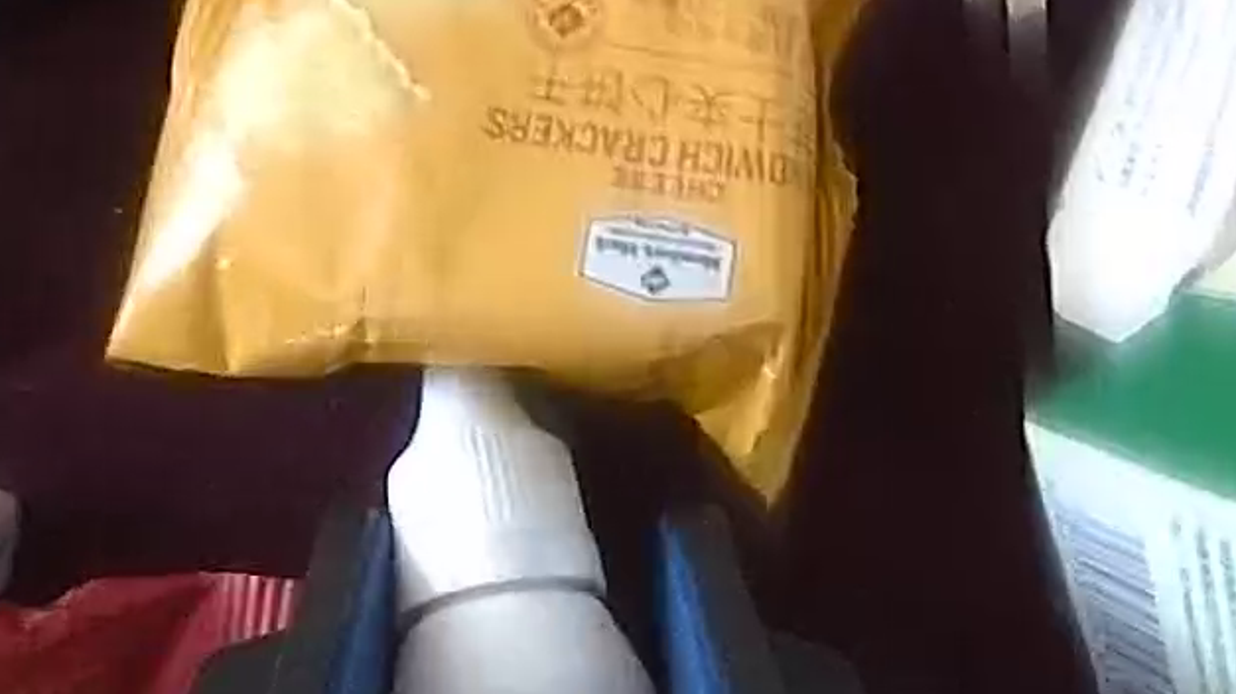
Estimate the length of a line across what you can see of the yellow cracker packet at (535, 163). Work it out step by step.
True size: about 7.3 cm
Edges: (167, 85), (850, 230)
Size in the image = sqrt((850 - 167)^2 + (230 - 85)^2) = 698 px
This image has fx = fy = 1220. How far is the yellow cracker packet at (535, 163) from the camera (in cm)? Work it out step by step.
Depth = focal length * true size / size in the image = 1220 * 7.3 / 698 = 12.8 cm
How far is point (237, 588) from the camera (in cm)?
11.6
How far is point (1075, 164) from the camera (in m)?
0.126
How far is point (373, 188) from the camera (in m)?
0.117
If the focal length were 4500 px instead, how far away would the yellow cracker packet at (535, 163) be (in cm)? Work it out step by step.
Depth = focal length * true size / size in the image = 4500 * 7.3 / 698 = 47.1 cm
